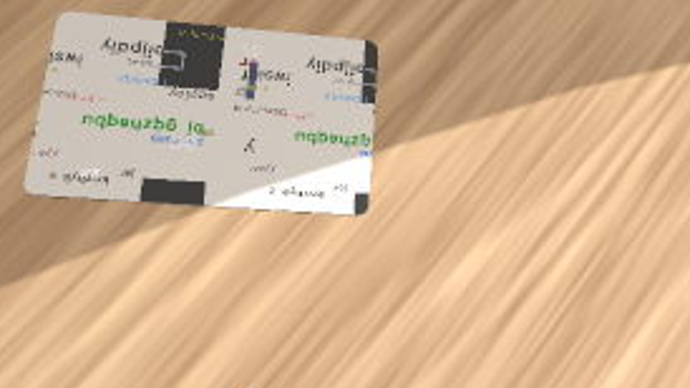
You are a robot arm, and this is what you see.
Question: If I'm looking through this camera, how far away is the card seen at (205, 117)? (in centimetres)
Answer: 21.1 cm

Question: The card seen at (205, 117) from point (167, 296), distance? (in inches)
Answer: 2.0 in

